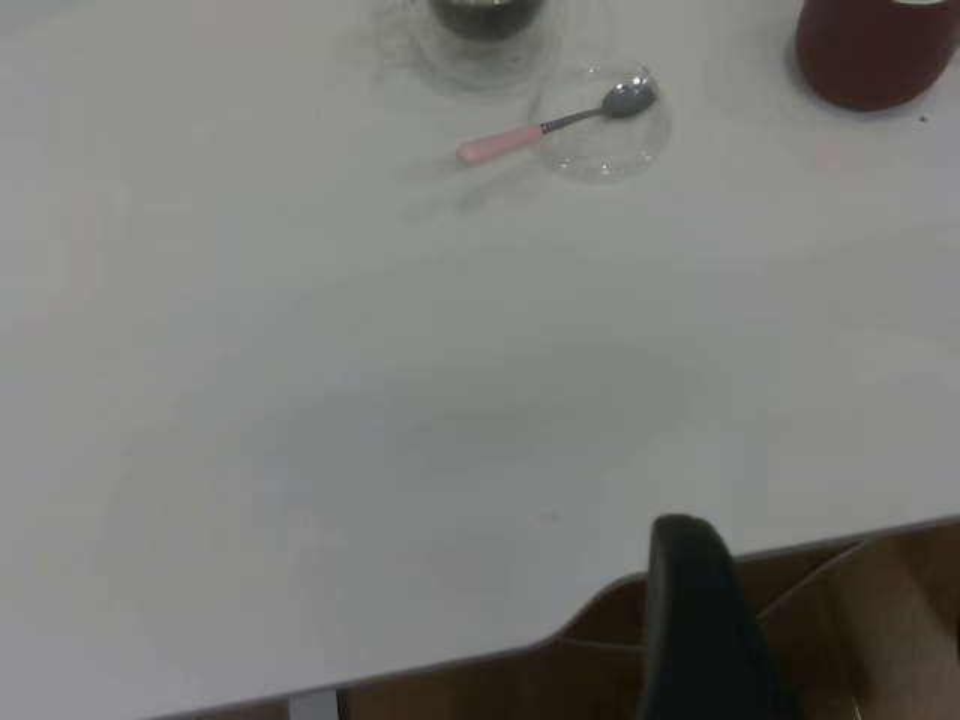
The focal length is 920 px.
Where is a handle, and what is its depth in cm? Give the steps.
Position in the image: (495, 146)
Opposite edges: (458, 157), (541, 133)
Span in pixels = sqrt((541 - 458)^2 + (157 - 133)^2) = 86 px
Physical span ≈ 5.4 cm
Depth = focal length * physical span / span in pixels = 920 * 5.4 / 86 = 57.8 cm
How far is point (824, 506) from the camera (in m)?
0.477
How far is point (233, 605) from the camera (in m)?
0.469
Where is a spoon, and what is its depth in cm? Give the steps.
Position in the image: (632, 96)
Opposite edges: (463, 163), (653, 89)
Span in pixels = sqrt((653 - 463)^2 + (163 - 89)^2) = 204 px
Physical span ≈ 13.0 cm
Depth = focal length * physical span / span in pixels = 920 * 13.0 / 204 = 58.6 cm
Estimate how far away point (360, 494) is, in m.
0.489
